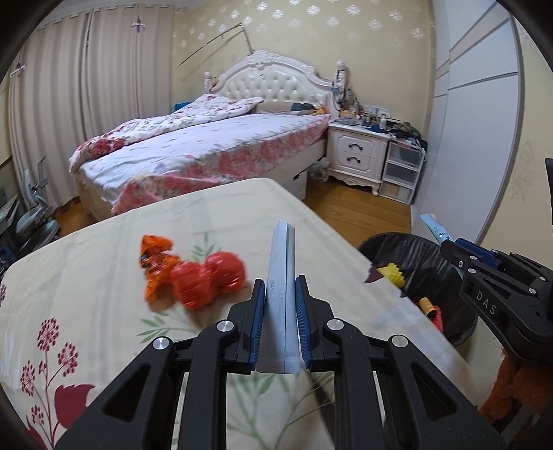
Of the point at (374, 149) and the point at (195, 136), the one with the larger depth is the point at (374, 149).
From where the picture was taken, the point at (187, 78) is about 95.2 inches away.
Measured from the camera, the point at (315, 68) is 67.1 inches away.
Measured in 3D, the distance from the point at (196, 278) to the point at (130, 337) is 4.0 inches.
